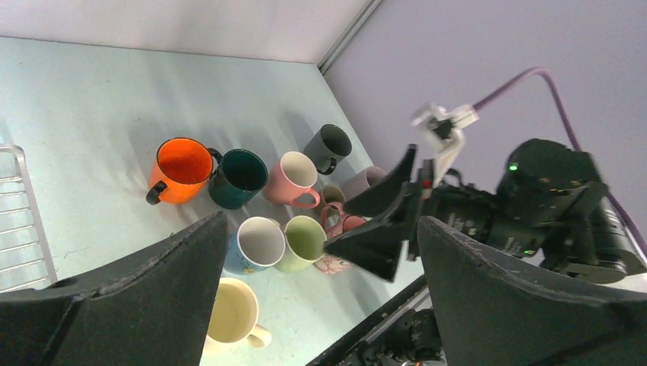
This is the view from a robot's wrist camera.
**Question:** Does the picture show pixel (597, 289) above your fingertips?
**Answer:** no

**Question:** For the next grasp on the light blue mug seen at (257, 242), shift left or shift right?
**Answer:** left

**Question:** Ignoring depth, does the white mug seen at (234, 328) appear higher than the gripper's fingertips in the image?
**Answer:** no

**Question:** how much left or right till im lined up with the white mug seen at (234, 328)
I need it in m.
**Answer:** left by 0.134 m

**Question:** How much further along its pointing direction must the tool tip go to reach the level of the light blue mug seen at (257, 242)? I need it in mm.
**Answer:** 200 mm

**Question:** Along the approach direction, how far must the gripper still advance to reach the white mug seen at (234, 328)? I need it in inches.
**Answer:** 2.5 in

